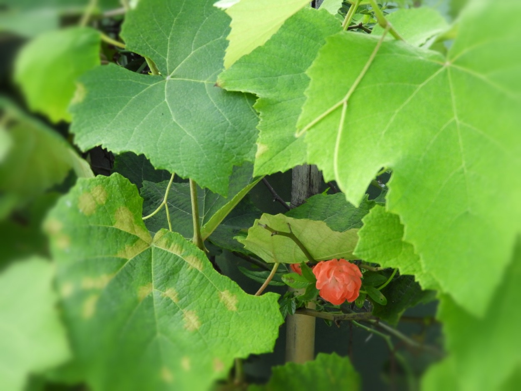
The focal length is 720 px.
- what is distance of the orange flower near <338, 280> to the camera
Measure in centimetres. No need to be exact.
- I'd say 50cm.
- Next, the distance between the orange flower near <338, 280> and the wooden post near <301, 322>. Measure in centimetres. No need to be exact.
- Around 4cm, point to point.
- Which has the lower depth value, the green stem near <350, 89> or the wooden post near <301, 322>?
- It's the green stem.
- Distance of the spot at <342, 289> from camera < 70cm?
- Yes
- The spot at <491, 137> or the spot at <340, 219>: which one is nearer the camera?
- Pretty sure it's the spot at <491, 137>.
